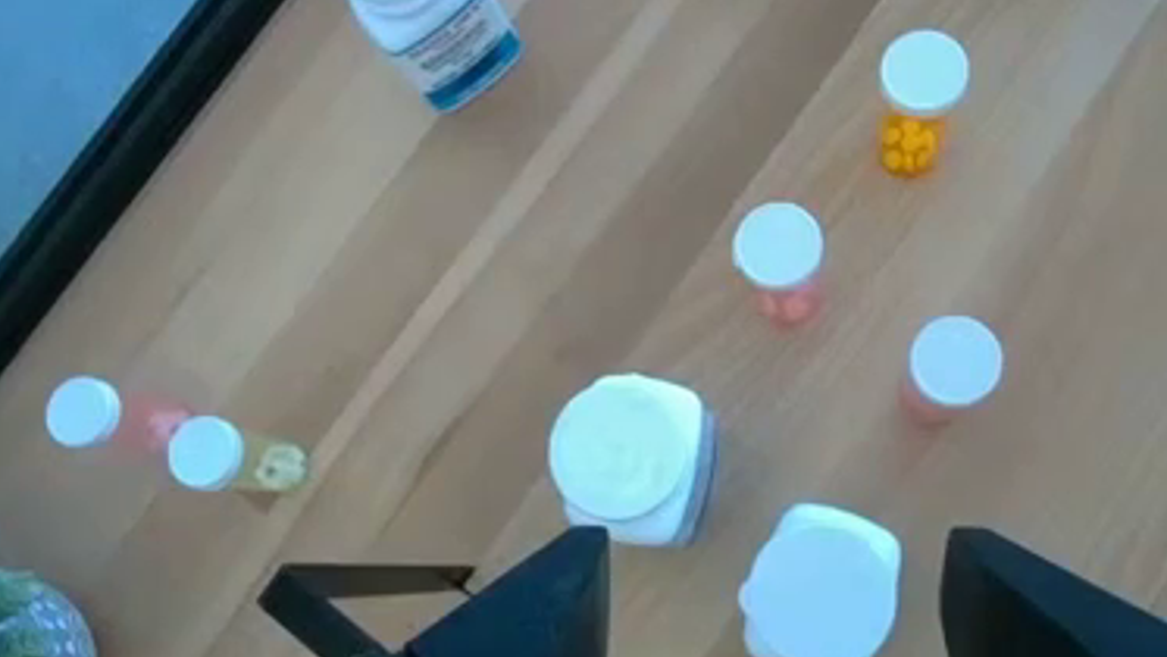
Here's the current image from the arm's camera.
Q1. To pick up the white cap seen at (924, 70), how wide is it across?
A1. 2.7 cm

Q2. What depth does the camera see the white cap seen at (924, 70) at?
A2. 31.3 cm

